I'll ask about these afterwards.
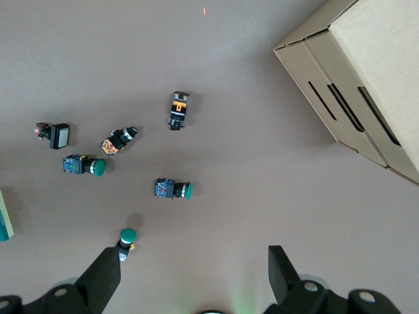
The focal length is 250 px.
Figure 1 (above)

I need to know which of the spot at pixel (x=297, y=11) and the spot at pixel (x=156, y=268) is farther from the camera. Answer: spot at pixel (x=156, y=268)
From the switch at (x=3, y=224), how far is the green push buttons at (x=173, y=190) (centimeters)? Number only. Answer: 41.4
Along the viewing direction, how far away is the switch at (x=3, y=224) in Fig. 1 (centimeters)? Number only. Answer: 58.8
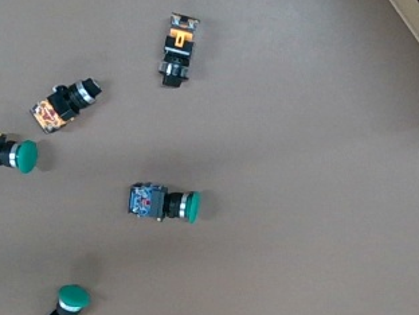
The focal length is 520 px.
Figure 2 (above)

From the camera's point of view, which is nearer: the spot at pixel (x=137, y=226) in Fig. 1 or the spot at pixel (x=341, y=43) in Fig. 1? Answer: spot at pixel (x=341, y=43) in Fig. 1
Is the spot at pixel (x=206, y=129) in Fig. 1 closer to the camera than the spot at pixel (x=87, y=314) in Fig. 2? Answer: Yes.
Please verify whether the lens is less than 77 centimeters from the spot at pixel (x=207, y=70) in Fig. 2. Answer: Yes.
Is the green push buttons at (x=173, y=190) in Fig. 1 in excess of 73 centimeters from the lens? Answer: No.
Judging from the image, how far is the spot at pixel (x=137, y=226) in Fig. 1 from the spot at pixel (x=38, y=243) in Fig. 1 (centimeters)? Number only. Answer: 25.8
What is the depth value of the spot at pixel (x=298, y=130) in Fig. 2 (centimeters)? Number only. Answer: 60.5
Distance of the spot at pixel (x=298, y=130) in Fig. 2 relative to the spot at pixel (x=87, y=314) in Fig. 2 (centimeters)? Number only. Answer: 34.9
